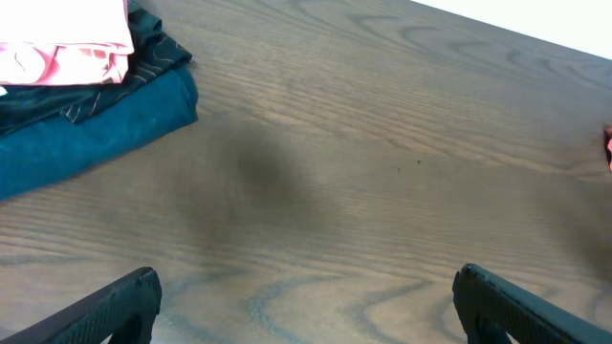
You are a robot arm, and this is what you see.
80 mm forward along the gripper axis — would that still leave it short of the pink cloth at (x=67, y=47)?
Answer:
yes
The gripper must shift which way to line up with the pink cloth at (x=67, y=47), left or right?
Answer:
left
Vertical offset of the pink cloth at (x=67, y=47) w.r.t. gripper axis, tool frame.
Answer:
54 mm up
